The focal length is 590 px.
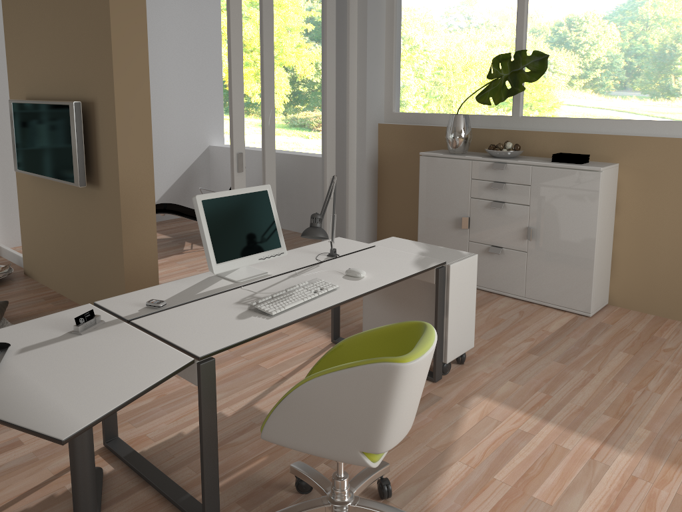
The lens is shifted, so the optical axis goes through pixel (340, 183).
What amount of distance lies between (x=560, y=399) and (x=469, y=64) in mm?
3031

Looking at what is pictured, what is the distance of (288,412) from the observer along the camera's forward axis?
1953 millimetres

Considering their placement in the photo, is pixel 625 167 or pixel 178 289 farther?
pixel 625 167

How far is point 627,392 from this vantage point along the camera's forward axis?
3.19 metres

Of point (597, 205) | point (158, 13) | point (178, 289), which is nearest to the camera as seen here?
point (178, 289)

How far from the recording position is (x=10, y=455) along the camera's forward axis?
2.63m

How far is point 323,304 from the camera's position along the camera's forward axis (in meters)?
2.56

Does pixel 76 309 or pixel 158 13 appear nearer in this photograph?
pixel 76 309

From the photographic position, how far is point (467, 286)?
3.37 meters

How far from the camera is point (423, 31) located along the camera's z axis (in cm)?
548

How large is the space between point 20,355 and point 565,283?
3598 mm

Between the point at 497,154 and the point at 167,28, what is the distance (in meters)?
4.51

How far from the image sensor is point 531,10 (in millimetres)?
4771

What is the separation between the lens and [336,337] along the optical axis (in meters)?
3.82

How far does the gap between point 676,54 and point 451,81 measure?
1818mm

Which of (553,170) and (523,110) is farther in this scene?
(523,110)

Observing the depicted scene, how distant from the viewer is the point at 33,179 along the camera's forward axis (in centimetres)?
482

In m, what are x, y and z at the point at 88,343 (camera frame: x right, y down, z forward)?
(-0.93, 0.59, 2.15)

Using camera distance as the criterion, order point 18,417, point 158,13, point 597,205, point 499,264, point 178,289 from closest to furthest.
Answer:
point 18,417, point 178,289, point 597,205, point 499,264, point 158,13

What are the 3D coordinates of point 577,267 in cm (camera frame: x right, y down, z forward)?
(172, 61, 426)

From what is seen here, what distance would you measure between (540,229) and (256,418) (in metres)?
2.57

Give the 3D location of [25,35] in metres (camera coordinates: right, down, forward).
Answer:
(-2.47, -1.16, 4.59)

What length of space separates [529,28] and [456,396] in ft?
10.0
